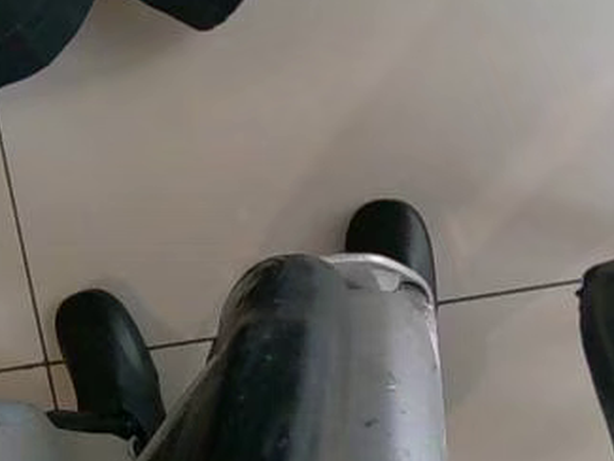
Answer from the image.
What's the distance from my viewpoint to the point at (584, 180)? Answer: It's about 606 millimeters away.
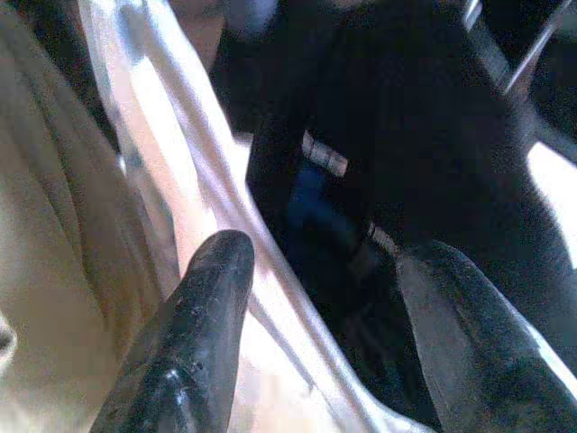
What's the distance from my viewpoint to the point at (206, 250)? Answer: It's about 88 millimeters away.
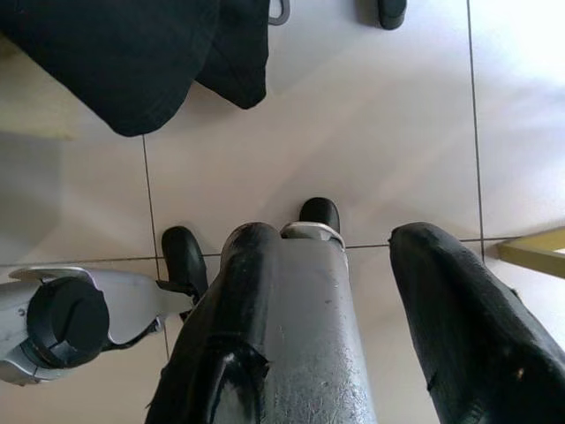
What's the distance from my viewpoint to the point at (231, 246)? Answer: It's about 87 millimeters away.
